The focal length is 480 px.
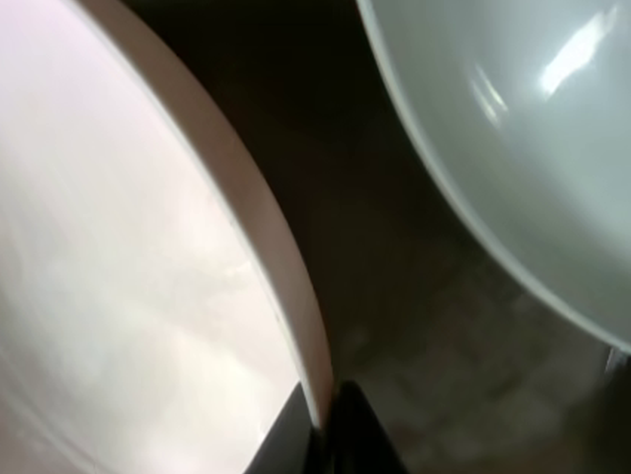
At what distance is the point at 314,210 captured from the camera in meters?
0.13

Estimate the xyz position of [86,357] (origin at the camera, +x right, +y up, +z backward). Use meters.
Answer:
(-0.068, -0.036, -0.146)

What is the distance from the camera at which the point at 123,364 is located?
142 mm

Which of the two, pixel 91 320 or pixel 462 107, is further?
pixel 91 320

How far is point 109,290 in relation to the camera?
0.13 metres

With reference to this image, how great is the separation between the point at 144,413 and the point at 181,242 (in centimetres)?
6.1

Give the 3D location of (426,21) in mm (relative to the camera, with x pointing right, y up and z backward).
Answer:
(24, 46, -102)

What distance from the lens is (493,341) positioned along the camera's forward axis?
127 millimetres

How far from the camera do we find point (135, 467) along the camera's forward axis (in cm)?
15.0

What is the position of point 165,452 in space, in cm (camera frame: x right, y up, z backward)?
(-4.5, -6.4, -14.5)

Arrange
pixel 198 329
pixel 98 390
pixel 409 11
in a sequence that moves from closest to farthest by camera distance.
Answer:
pixel 409 11, pixel 198 329, pixel 98 390

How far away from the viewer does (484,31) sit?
10.0 centimetres

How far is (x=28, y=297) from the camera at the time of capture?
146 mm

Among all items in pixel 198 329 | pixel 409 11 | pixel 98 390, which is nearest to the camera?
pixel 409 11

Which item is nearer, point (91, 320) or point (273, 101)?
point (273, 101)

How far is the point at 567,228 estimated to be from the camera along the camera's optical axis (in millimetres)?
110

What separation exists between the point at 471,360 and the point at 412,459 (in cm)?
4.2

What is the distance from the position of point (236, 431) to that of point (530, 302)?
0.08 meters

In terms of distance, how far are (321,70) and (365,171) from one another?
0.086 feet

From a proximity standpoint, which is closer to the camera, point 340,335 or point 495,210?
point 495,210

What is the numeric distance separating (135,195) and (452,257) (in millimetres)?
79

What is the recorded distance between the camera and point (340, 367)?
0.14 metres

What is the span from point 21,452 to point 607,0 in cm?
19.9
